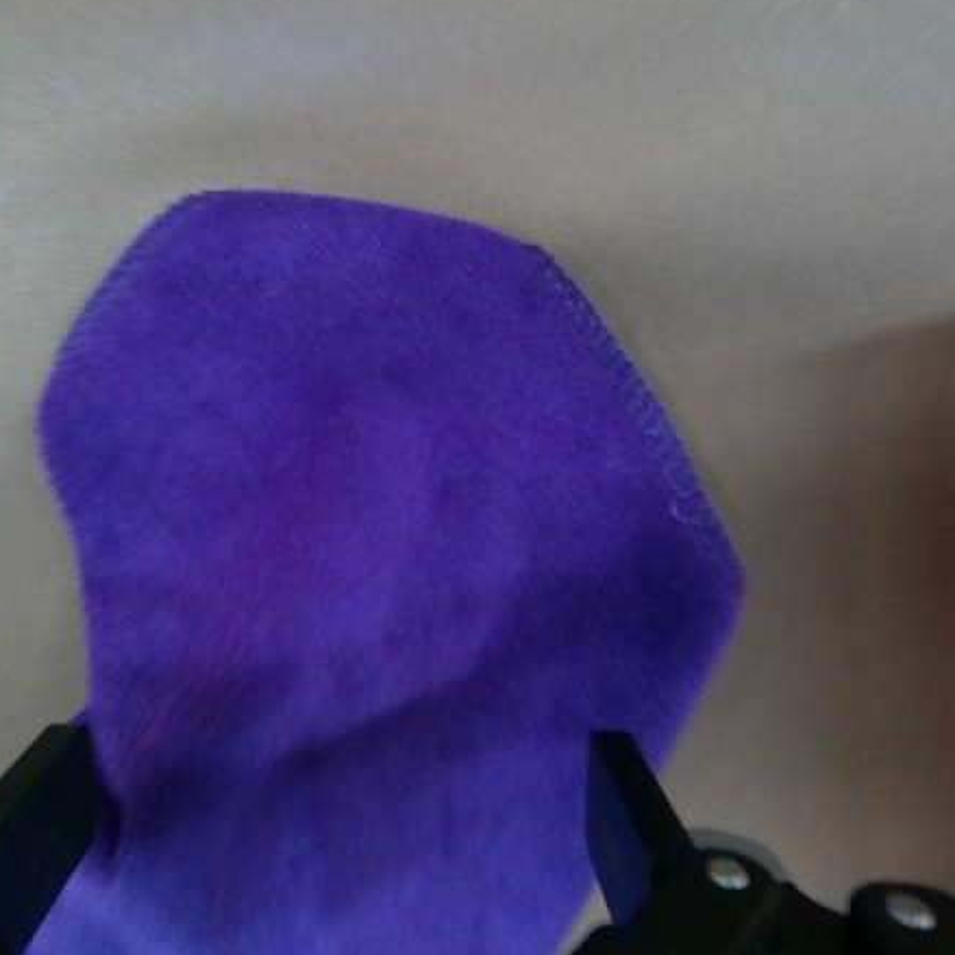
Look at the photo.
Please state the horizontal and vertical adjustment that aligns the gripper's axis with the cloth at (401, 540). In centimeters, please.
right by 1.0, up by 3.8
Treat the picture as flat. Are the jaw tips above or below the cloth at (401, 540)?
below
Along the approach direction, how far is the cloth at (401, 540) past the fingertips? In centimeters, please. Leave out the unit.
1.3
